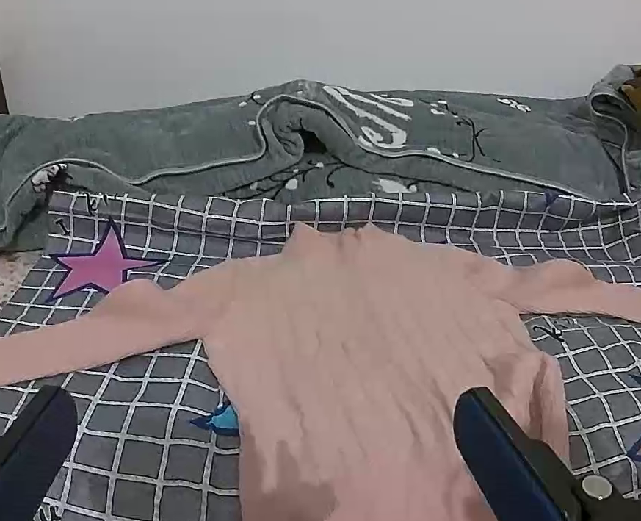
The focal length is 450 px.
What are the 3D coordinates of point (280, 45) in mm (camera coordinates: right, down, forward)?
(-83, -496, 961)

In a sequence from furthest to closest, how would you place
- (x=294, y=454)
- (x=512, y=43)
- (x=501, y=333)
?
(x=512, y=43)
(x=501, y=333)
(x=294, y=454)

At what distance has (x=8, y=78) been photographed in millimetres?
977

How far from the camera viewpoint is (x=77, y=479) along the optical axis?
31.1 centimetres

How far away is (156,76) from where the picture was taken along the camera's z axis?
39.31 inches

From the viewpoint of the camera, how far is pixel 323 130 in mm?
691

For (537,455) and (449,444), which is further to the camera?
(449,444)

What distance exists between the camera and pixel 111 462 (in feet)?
1.07

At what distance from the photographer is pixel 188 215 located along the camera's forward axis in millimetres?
640

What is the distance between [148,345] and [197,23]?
0.82 m

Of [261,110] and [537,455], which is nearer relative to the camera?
[537,455]

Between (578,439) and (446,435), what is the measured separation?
0.13m

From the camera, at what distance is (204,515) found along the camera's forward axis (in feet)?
0.99

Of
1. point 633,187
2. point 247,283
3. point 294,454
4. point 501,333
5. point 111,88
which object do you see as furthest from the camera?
point 111,88

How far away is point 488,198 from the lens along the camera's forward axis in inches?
26.57

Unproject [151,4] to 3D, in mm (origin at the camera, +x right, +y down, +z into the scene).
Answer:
(-390, -621, 909)

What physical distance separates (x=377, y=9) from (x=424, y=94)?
0.759 feet

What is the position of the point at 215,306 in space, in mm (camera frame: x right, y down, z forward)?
(-122, 54, 518)

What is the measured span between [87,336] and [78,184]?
0.29m

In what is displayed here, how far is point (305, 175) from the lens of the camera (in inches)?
27.41

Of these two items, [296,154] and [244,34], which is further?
[244,34]

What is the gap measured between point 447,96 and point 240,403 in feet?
2.56

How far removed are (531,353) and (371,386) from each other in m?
0.16
